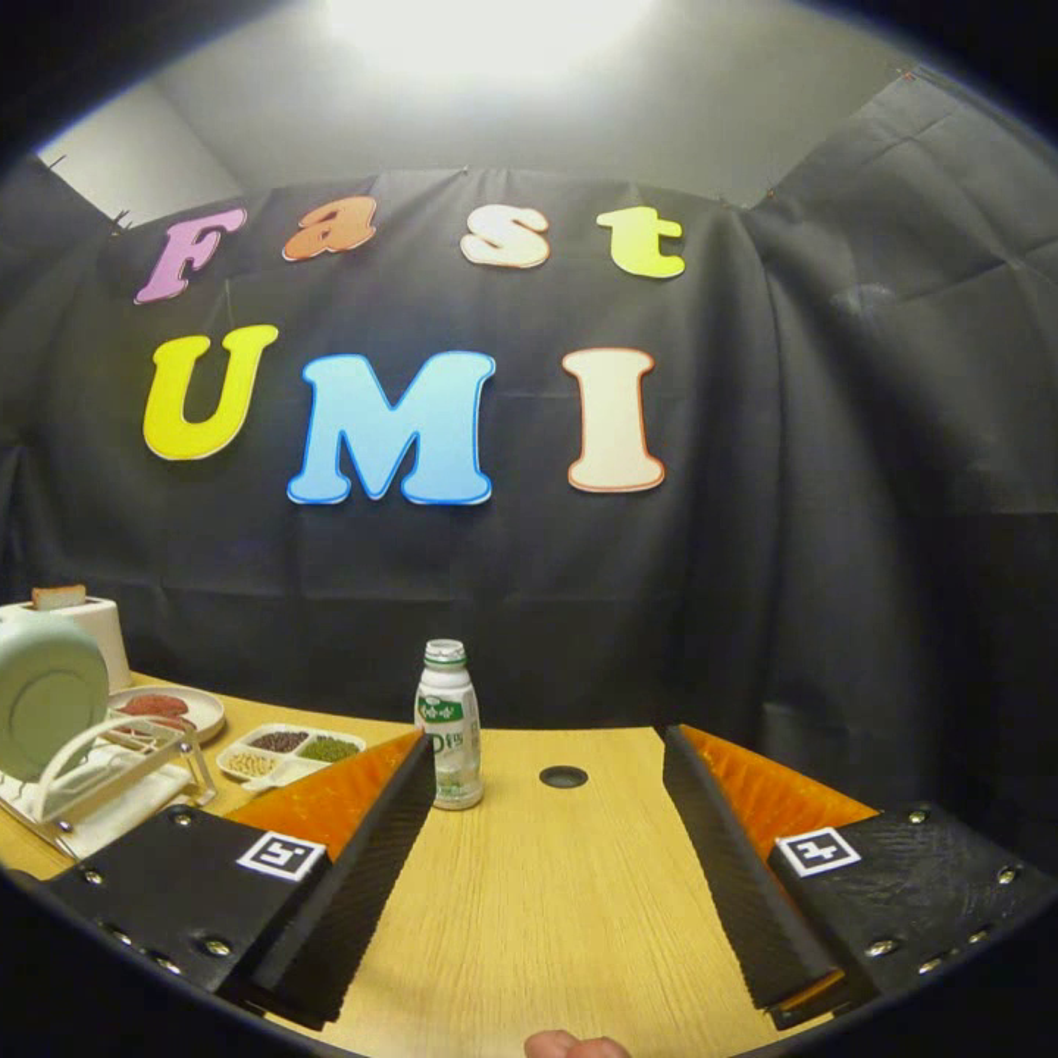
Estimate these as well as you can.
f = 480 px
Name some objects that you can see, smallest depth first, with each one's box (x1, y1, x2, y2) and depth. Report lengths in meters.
- white green bottle: [414, 639, 483, 810], 0.391 m
- white plate: [107, 685, 225, 744], 0.501 m
- yellow letter: [144, 325, 279, 460], 0.664 m
- orange letter: [282, 195, 376, 262], 0.728 m
- blue letter: [287, 351, 495, 505], 0.750 m
- orange letter: [561, 348, 666, 492], 0.775 m
- orange letter: [460, 204, 550, 269], 0.780 m
- yellow letter: [597, 206, 685, 279], 0.817 m

